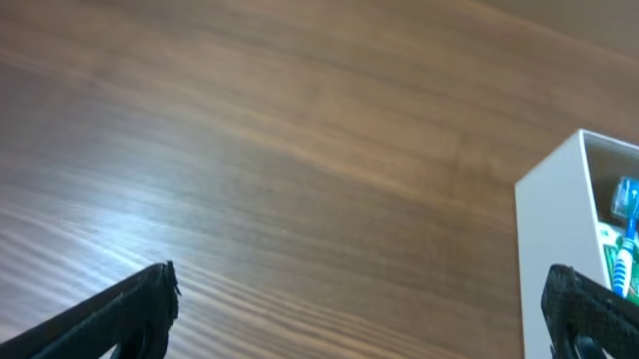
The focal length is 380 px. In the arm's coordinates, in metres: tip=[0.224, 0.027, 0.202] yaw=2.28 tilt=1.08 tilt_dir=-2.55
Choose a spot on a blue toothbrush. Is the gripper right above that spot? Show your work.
Blue toothbrush: at (632, 192)
Spot straight below the gripper: below the image
Offset right in the image ≈ 0.284 m
Offset up in the image ≈ 0.141 m
Image right, in the arm's axes = (cos(yaw), sin(yaw)) = (cos(2.28), sin(2.28)) = (-0.651, 0.759)
Image up, in the arm's axes = (-sin(yaw), cos(yaw)) = (-0.759, -0.651)
Move = offset right × image right + offset up × image up = 0.284 × (-0.651, 0.759) + 0.141 × (-0.759, -0.651) = (-0.292, 0.124) m
Goal = tip + move = (0.224, 0.027) + (-0.292, 0.124) = (-0.068, 0.151) m
Distance to move = √((-0.292)² + 0.124²) = 0.317 m
Lined up (within 0.02 m)? 0.317 ≥ 0.02, so no
